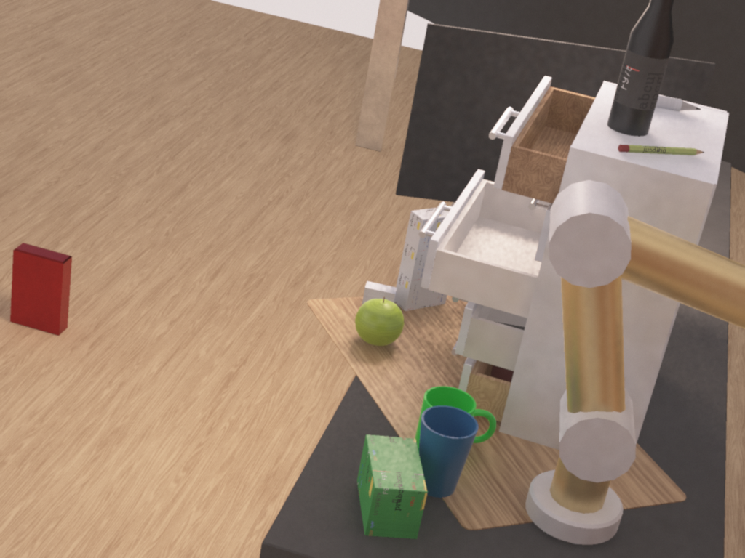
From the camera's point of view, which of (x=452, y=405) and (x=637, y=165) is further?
(x=452, y=405)

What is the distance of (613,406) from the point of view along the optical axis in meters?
1.670

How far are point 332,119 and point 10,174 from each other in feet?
4.877

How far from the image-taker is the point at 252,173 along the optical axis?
4732mm

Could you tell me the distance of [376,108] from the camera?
5.058m

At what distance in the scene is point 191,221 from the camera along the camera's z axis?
4.289m

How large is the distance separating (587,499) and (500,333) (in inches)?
11.57

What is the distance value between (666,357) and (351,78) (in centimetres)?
383.0

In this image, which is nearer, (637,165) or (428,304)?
(637,165)

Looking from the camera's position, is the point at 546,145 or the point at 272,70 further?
the point at 272,70

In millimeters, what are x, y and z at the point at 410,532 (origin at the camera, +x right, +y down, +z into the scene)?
(50, 332, 1684)

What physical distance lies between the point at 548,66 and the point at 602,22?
13.082 ft

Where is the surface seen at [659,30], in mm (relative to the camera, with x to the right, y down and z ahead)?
(392, -341, 1764)

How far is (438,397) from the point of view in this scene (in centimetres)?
188.8

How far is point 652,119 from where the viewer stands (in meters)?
1.911

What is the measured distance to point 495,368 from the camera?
2.053 metres

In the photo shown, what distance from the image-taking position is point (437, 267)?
188.8cm
